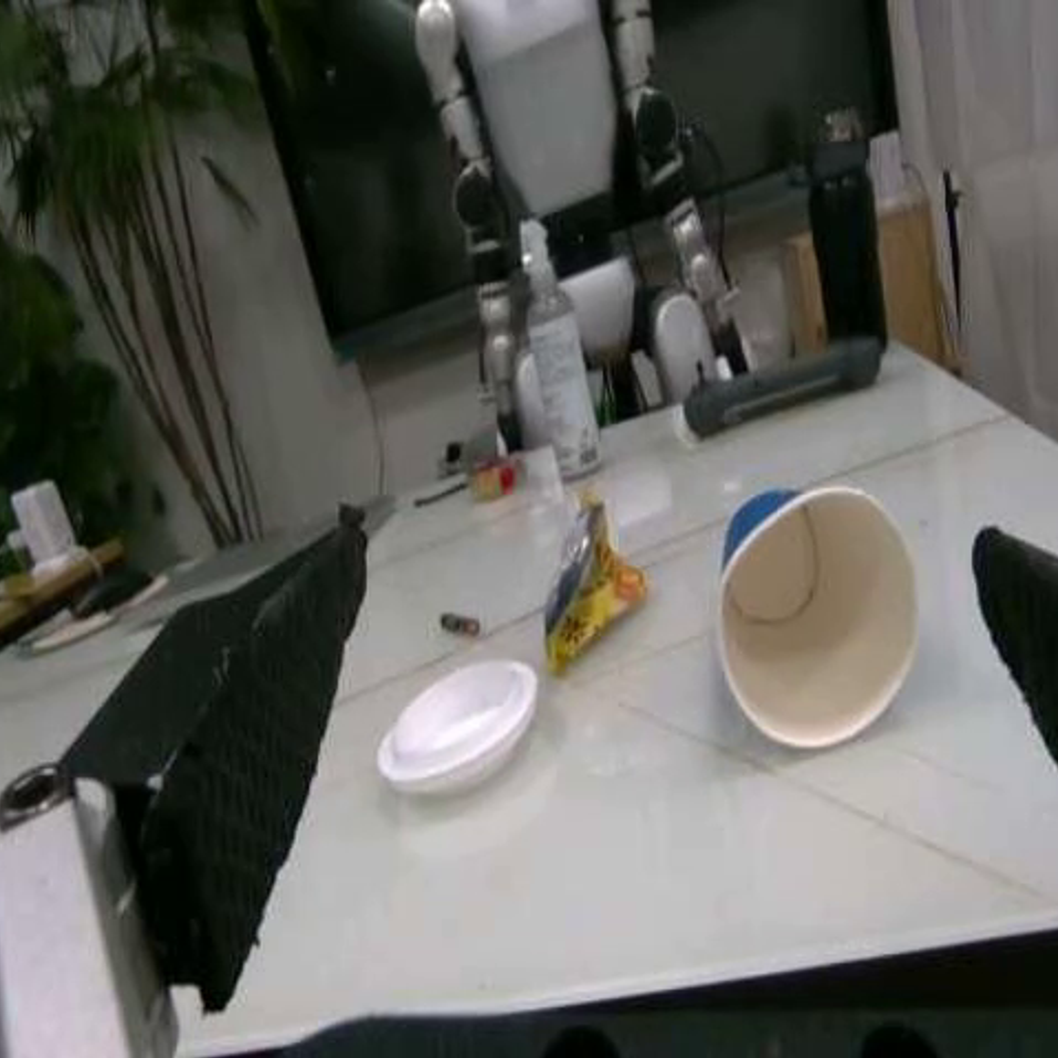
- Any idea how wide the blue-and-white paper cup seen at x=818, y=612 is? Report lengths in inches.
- About 3.5 inches
